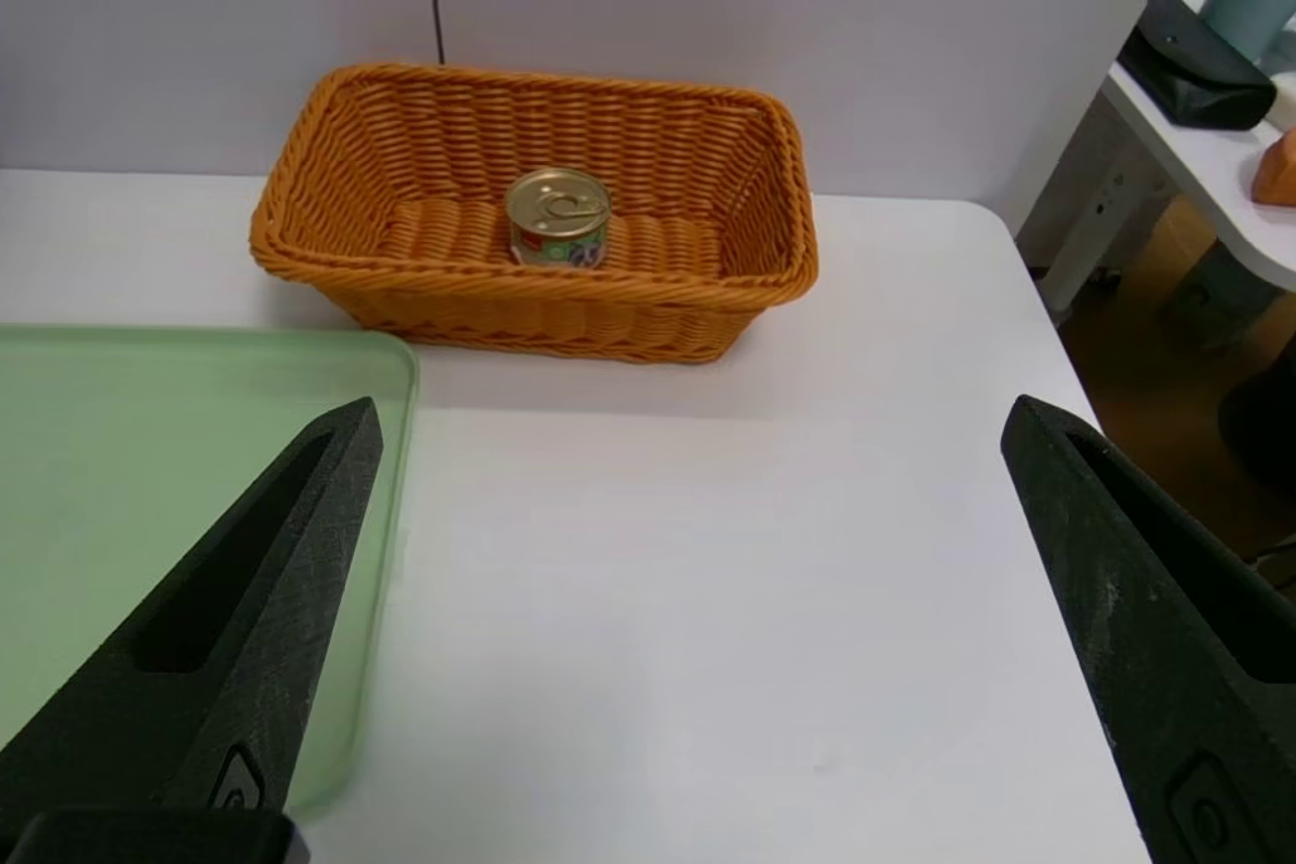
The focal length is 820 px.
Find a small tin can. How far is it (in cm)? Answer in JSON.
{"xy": [558, 203], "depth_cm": 50.6}
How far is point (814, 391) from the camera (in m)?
0.49
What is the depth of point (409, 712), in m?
0.36
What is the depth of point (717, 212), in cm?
55.5
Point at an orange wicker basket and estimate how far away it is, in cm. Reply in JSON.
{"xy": [413, 142], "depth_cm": 54.0}
